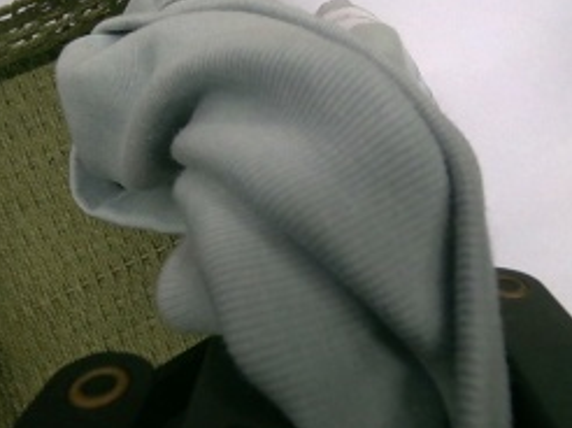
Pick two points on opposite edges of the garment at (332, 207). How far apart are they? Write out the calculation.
Real size ~ 5.1 cm
Edges: (178, 325), (448, 119)
Apparent size = sqrt((448 - 178)**2 + (325 - 119)**2) = 340 px
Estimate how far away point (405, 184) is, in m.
0.06
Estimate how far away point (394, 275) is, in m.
0.06
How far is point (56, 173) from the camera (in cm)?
38.2
